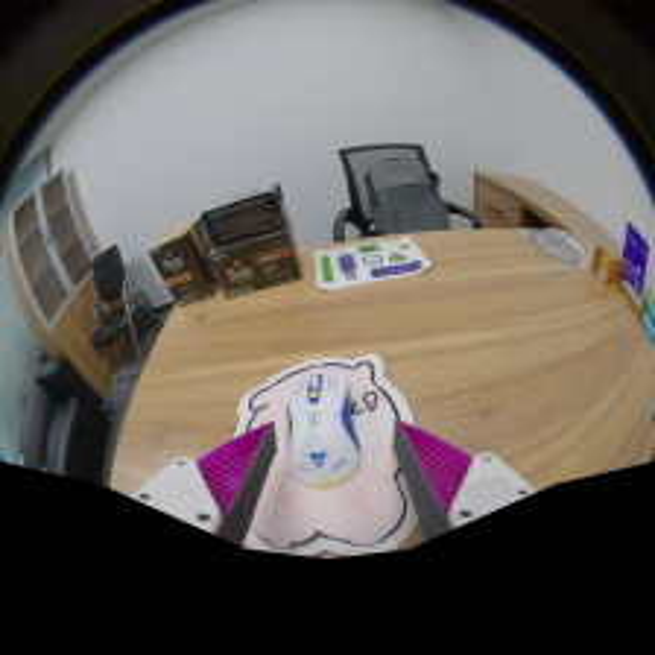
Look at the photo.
- Checking: how far is the point at (492, 463) from my camera right now?
- Approximately 83 mm.
- Checking: how far is the point at (156, 165) from my camera right now?
- Approximately 1120 mm.
- Checking: how far is the point at (413, 133) from my camera right now?
- Approximately 1110 mm.
